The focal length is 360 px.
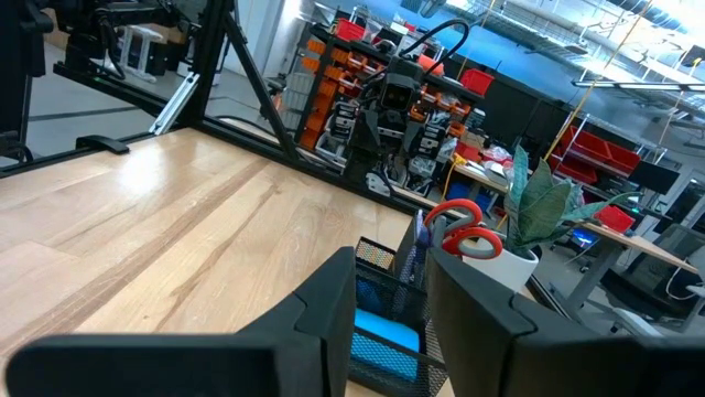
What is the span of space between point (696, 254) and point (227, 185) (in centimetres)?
338.4

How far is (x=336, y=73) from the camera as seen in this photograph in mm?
2432

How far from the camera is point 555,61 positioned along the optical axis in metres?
4.597

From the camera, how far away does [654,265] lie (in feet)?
8.817

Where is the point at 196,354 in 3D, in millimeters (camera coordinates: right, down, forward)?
(-15, 15, 35)

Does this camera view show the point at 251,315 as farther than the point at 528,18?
No

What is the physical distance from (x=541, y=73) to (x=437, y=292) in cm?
546.7

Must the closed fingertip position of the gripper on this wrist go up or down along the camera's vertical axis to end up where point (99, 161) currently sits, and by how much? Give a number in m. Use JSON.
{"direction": "up", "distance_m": 0.068}

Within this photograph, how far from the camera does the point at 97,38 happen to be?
666 millimetres

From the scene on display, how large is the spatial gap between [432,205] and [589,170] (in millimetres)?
4404

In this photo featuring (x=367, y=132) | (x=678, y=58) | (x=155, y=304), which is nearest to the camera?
(x=155, y=304)

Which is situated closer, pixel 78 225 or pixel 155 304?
pixel 155 304

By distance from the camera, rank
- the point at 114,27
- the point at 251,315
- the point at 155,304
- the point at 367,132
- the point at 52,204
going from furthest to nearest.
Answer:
the point at 114,27, the point at 367,132, the point at 52,204, the point at 251,315, the point at 155,304

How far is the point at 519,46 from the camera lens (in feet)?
15.270

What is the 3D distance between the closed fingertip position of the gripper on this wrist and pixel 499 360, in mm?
51

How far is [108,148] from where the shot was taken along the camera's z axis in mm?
491

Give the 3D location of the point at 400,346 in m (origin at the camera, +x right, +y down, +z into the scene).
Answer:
(0.042, 0.129, 0.313)

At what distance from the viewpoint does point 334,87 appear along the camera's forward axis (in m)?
2.477

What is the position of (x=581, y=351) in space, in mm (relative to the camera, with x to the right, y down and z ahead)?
(28, 18, 43)

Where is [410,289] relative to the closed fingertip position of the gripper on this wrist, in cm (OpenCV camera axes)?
(4.9, 7.5, 26.2)

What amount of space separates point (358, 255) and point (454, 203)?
7.06 inches

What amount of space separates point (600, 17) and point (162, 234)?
540.2 centimetres

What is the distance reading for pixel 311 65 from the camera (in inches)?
101.72

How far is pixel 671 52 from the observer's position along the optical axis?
4047 millimetres

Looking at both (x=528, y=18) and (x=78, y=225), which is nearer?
(x=78, y=225)

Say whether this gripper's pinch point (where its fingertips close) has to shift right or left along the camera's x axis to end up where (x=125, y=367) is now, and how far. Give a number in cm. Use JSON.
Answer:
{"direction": "left", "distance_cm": 3.3}

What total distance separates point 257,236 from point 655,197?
4.955 metres
